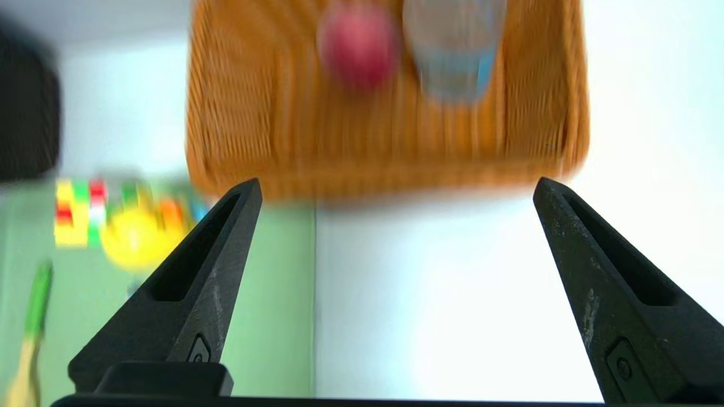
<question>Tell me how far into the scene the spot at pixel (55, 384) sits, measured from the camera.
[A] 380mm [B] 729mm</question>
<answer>A</answer>
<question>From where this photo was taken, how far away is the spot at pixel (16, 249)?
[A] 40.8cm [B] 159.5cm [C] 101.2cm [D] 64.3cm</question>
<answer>A</answer>
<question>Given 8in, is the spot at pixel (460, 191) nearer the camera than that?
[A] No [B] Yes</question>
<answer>A</answer>
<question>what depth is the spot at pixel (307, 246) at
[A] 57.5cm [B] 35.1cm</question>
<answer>B</answer>
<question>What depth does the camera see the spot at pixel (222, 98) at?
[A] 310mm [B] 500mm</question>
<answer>A</answer>
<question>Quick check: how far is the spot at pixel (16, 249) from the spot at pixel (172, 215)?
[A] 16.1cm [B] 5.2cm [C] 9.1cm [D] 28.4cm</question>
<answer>D</answer>
